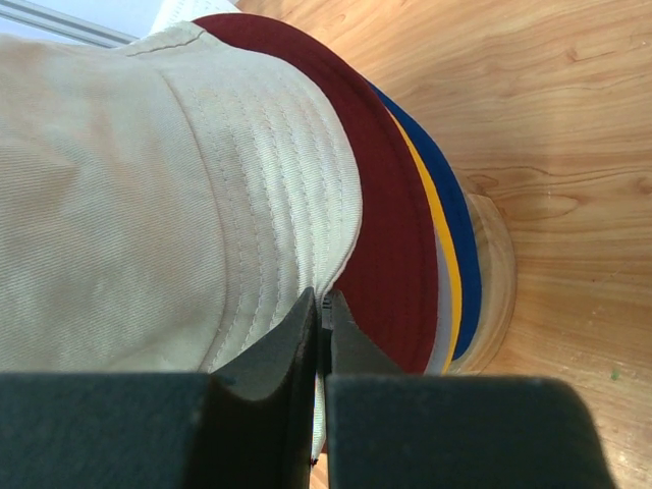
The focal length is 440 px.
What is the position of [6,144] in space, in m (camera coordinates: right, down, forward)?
(-0.088, -0.028, 0.124)

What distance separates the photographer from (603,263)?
208 millimetres

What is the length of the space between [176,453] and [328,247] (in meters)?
0.12

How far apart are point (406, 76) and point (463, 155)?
9.4cm

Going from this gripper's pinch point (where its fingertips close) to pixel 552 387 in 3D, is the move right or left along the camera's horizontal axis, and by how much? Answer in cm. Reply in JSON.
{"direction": "right", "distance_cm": 1.8}

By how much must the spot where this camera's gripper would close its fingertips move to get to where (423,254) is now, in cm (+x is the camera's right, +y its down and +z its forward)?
(3.7, -1.5, 1.4)

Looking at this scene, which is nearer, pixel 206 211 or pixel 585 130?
pixel 206 211

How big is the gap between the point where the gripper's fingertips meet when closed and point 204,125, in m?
0.07

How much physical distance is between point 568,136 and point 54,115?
23.2cm

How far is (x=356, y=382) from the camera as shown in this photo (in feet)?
0.11

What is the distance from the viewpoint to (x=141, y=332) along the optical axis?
134mm

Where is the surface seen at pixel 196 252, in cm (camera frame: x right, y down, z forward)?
(-4.0, 0.2, 13.8)

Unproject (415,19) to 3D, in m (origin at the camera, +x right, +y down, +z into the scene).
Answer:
(0.070, -0.176, 0.337)

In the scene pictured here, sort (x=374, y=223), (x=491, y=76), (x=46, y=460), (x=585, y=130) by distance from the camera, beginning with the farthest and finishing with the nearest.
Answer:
(x=491, y=76) → (x=585, y=130) → (x=374, y=223) → (x=46, y=460)

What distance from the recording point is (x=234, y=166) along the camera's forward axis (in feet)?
0.49

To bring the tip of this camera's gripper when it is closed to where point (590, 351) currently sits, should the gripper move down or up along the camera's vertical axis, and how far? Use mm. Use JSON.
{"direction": "down", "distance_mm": 34}

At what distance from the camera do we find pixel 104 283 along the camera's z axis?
0.13 m

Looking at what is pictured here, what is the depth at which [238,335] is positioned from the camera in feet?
0.48

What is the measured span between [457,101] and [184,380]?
0.976ft

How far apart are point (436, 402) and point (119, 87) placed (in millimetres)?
156

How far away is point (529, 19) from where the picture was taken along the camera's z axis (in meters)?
0.25

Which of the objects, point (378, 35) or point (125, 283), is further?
point (378, 35)

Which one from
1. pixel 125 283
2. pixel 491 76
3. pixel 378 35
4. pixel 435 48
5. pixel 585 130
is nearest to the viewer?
pixel 125 283

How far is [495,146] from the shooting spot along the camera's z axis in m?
0.27

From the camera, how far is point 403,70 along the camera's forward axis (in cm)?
34.2

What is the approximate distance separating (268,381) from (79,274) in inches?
3.16

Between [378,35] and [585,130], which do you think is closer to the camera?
[585,130]
